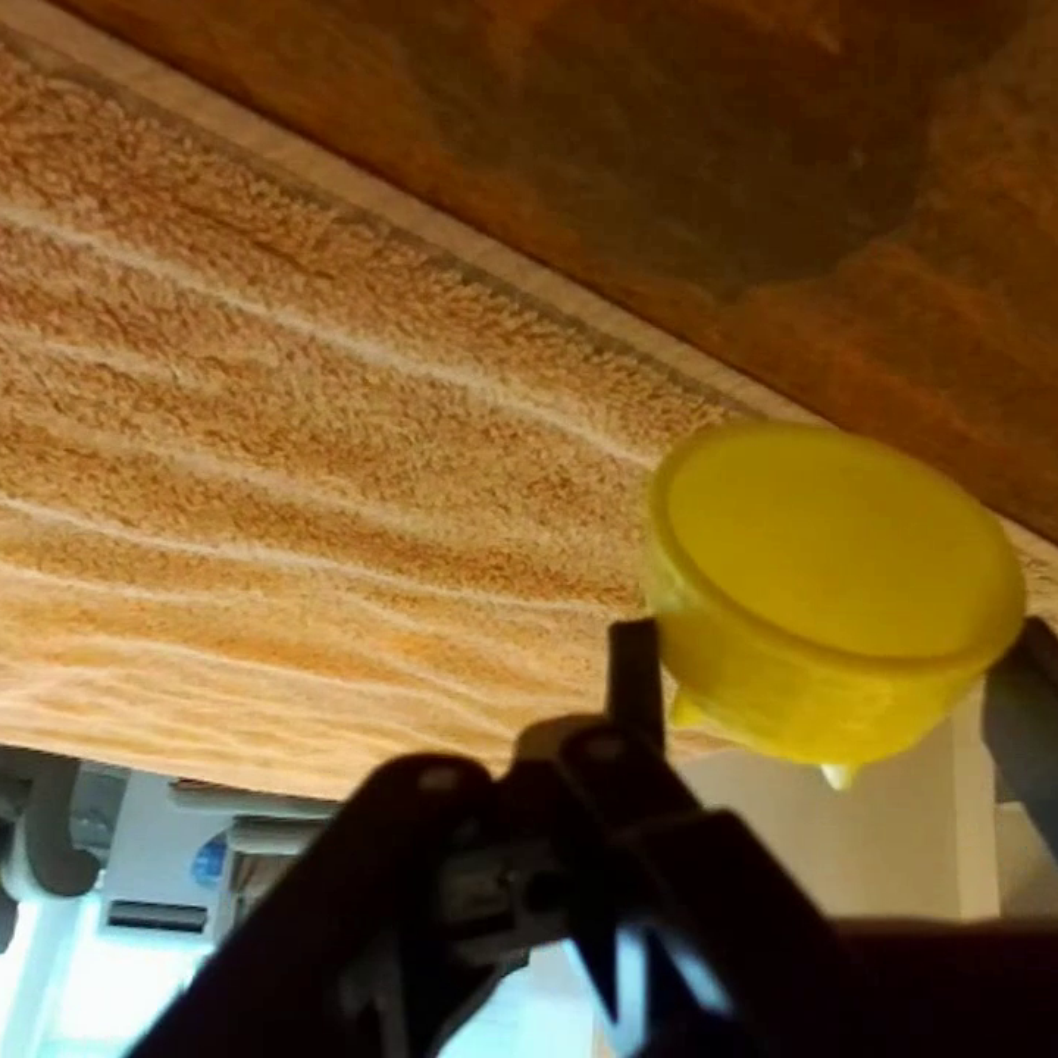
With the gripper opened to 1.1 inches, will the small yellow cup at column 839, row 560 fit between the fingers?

no

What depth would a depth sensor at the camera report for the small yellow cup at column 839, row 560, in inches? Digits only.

6.1

